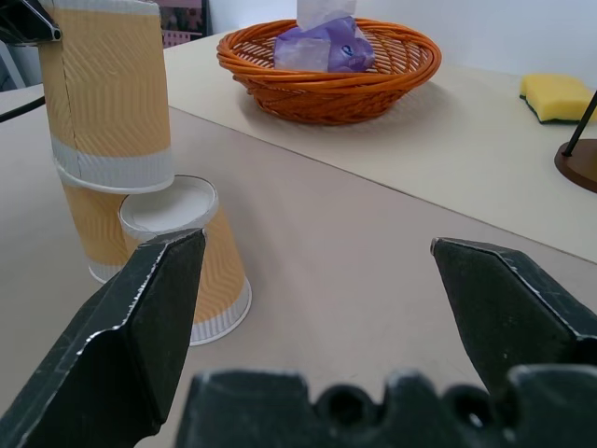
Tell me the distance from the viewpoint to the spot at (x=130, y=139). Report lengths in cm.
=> 18.2 cm
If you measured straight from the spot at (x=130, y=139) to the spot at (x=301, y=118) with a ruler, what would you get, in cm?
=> 29.5 cm
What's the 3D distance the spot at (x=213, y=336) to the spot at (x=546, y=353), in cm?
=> 19.4 cm
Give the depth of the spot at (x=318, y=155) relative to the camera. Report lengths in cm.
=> 40.3 cm
